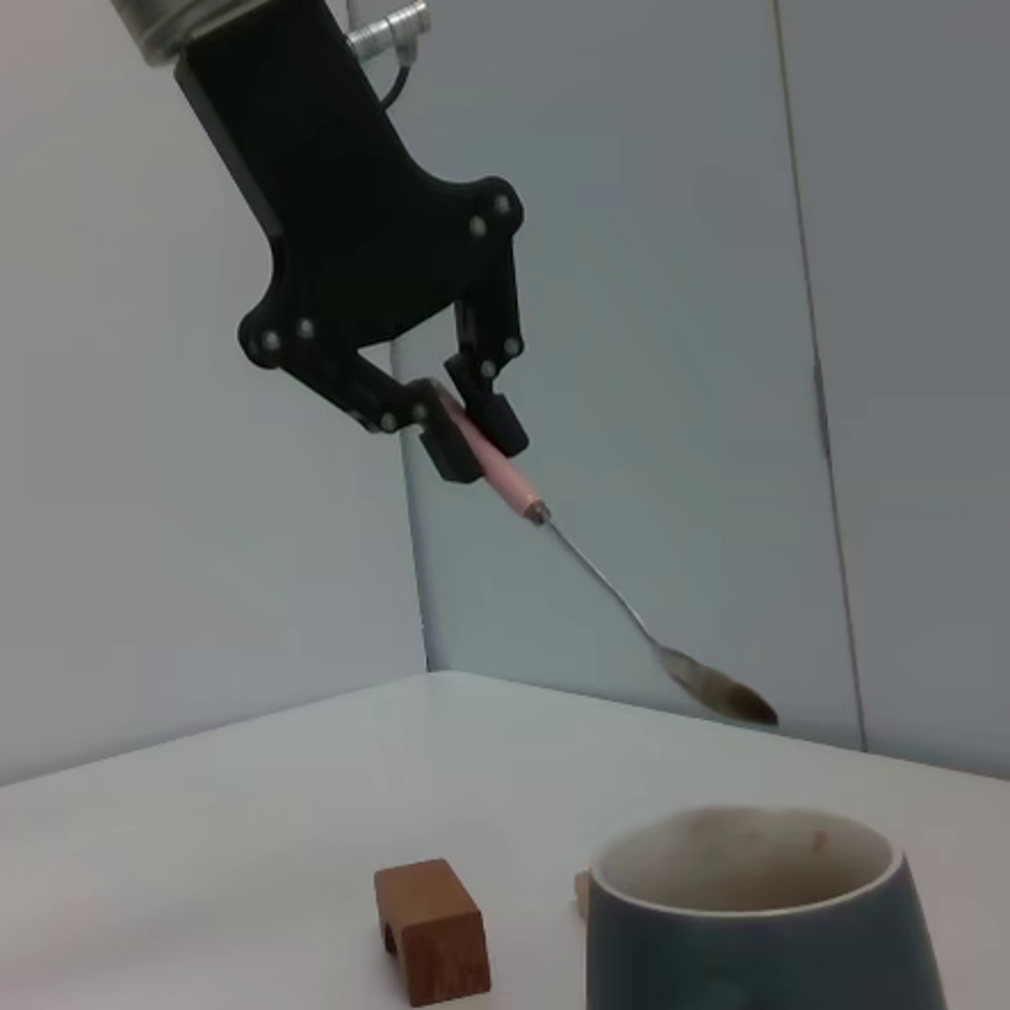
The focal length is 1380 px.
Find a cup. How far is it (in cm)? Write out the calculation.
Pixel: (760, 922)
Endpoints: (582, 907), (922, 907)
Size in the image = 922 - 582 = 340 px
True size: about 8.3 cm
Depth = focal length * true size / size in the image = 1380 * 8.3 / 340 = 33.7 cm
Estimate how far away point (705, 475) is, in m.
0.794
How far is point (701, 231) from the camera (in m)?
0.768
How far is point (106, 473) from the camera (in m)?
0.899
